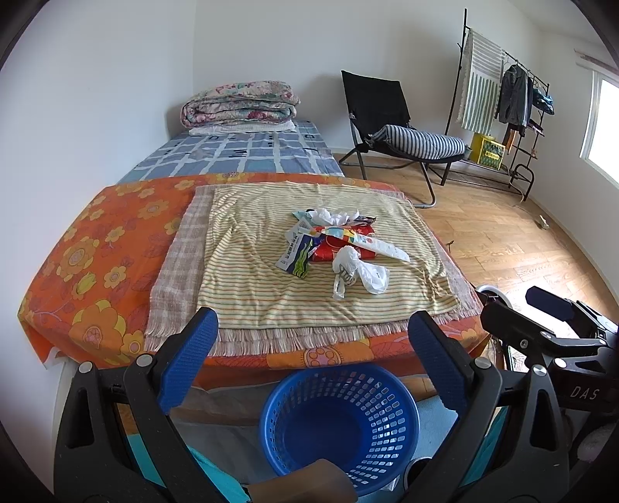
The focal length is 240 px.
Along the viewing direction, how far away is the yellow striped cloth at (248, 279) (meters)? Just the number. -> 0.412
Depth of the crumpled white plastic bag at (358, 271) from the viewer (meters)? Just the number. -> 0.406
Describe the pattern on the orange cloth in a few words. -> Large flower print
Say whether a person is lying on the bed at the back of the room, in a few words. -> No, nobody is there.
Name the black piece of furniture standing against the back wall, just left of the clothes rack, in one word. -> Chair
